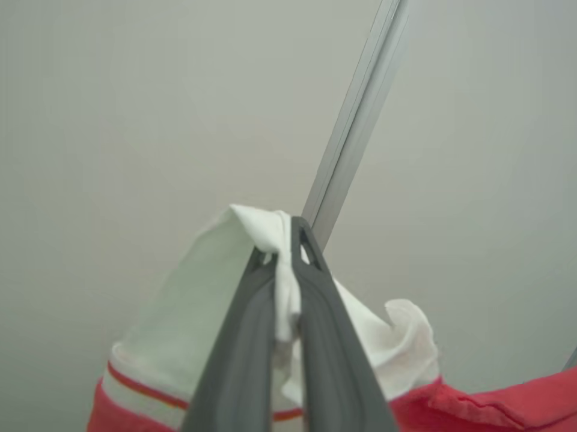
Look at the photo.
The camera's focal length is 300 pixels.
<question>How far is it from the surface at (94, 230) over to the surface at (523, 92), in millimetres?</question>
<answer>805 millimetres</answer>
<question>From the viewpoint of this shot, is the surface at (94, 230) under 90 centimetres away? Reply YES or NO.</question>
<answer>YES</answer>
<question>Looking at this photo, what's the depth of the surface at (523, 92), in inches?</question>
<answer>22.2 inches</answer>
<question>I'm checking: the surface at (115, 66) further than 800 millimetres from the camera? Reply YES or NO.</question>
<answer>NO</answer>
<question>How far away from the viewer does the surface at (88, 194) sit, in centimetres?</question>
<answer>40.0 centimetres</answer>
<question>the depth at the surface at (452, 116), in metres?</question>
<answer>0.530 metres</answer>
